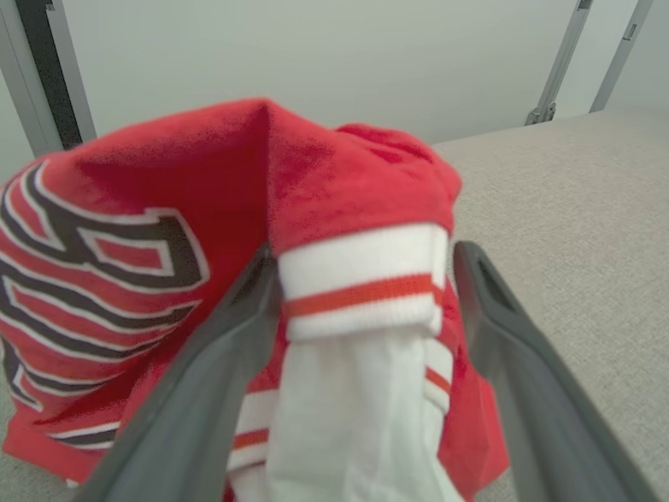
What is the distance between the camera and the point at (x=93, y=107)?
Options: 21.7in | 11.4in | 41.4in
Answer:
21.7in
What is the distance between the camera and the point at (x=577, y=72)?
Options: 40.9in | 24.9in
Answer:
40.9in
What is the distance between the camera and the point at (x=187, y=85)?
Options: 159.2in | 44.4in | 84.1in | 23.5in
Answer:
23.5in
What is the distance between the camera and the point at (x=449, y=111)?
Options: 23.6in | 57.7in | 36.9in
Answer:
36.9in
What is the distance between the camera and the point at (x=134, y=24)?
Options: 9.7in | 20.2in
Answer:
20.2in
